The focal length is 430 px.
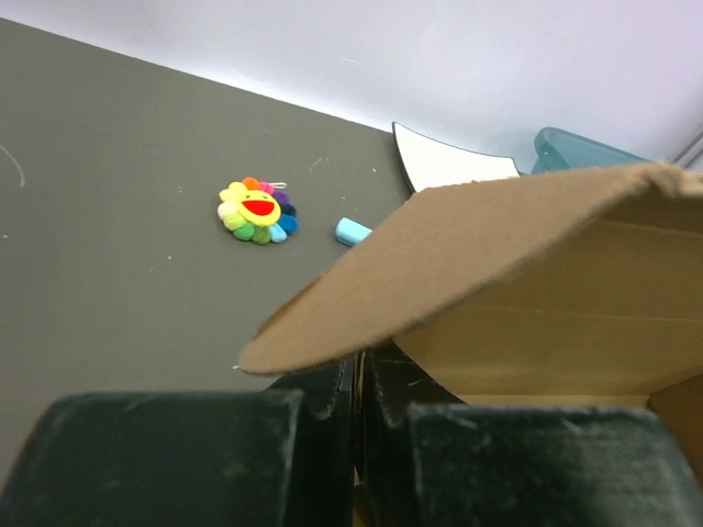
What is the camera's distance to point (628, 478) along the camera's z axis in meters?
0.03

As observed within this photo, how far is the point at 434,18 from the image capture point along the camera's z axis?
1.848 feet

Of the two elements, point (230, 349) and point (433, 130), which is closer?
point (230, 349)

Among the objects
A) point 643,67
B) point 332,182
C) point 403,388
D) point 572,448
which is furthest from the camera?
point 643,67

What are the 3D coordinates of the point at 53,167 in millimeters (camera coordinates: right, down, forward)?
(-250, -80, 349)

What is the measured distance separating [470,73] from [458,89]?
0.03m

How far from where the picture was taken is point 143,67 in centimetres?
51.3

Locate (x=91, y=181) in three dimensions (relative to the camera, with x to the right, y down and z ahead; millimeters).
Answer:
(-221, -69, 354)

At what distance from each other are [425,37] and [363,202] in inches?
10.78

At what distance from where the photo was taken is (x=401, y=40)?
57.7cm

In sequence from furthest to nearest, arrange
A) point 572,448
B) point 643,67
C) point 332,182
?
point 643,67 → point 332,182 → point 572,448

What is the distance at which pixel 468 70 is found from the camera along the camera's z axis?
0.62m

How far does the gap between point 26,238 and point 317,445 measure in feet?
1.10

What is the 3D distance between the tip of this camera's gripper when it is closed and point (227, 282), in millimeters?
209

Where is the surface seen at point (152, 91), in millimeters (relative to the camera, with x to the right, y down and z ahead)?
(-233, -196, 483)

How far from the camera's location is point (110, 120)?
0.42 meters

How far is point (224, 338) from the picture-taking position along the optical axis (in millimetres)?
298

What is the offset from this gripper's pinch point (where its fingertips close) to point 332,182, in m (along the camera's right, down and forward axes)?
(-0.029, -0.111, 0.336)

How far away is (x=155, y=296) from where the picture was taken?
0.30 m

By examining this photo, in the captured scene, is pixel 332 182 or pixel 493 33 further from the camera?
pixel 493 33

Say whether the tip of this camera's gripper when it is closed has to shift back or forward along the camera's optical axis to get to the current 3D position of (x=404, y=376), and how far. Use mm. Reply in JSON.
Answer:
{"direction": "back", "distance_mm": 61}

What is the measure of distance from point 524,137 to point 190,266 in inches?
23.55

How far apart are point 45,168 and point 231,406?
0.41m

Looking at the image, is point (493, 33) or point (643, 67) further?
point (643, 67)

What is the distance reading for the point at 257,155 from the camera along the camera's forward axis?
0.47m

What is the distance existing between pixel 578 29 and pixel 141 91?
1.911 feet

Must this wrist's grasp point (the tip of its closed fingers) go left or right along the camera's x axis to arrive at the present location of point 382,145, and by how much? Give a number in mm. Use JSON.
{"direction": "right", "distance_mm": 35}
